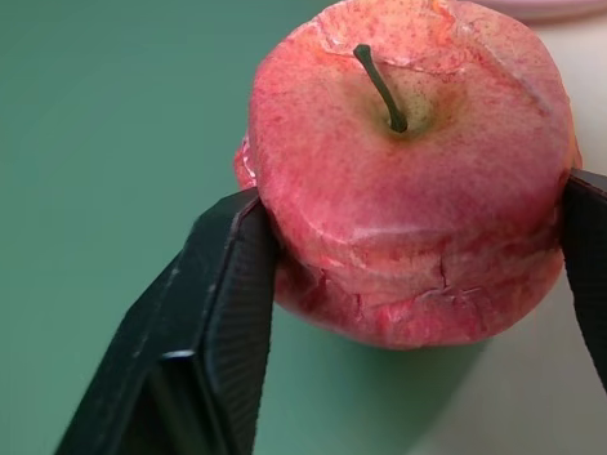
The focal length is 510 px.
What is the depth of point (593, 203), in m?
0.082
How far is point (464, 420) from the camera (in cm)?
12.6
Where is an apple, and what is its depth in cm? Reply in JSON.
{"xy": [410, 152], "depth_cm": 8.4}
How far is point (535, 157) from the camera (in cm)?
8.4
